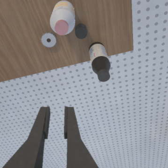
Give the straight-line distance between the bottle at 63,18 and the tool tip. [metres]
0.274 m
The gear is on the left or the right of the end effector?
left
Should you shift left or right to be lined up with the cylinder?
right
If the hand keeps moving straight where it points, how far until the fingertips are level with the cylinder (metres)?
0.355 m
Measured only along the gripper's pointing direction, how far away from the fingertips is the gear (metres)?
0.374 m
